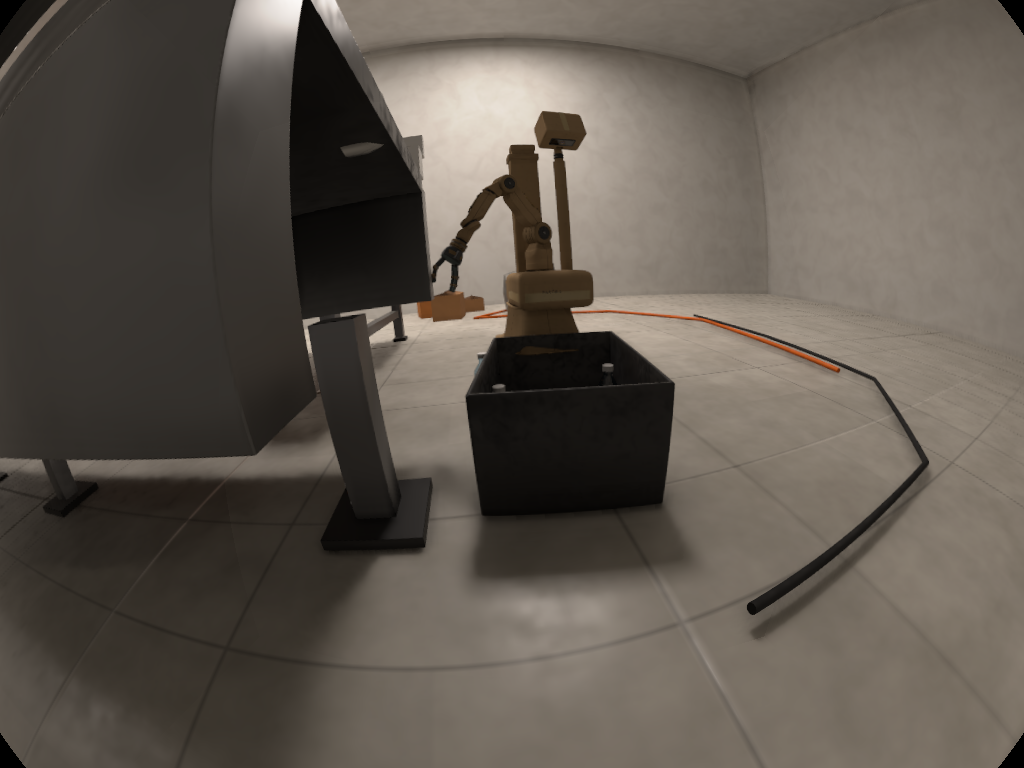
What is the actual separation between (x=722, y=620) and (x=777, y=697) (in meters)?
0.176

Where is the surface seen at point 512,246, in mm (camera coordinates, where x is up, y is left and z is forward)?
(2147, -8, 5567)

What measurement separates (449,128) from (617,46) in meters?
3.557

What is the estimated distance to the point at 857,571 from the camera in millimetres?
442

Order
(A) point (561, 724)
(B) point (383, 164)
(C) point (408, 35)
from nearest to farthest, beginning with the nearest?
(A) point (561, 724) < (B) point (383, 164) < (C) point (408, 35)

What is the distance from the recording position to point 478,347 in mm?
2674

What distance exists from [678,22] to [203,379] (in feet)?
24.000

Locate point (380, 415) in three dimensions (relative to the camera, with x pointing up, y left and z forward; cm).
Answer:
(-6.9, 28.9, 78.6)

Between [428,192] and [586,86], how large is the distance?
330.4cm

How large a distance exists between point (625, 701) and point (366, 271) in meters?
1.257

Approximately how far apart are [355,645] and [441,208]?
5784mm

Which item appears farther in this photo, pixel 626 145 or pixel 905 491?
pixel 626 145

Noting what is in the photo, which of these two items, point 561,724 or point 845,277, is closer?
point 561,724

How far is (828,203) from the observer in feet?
13.655

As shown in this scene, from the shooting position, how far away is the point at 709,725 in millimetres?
294

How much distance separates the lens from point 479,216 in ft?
3.925

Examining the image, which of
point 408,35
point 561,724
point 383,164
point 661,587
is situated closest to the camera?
point 561,724

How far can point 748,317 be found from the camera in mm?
3379

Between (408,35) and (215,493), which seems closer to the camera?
(215,493)

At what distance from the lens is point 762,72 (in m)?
4.349

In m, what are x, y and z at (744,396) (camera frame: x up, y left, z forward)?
(-0.053, -0.982, 1.367)

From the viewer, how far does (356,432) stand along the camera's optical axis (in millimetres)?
719

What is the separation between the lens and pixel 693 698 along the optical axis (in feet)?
1.126
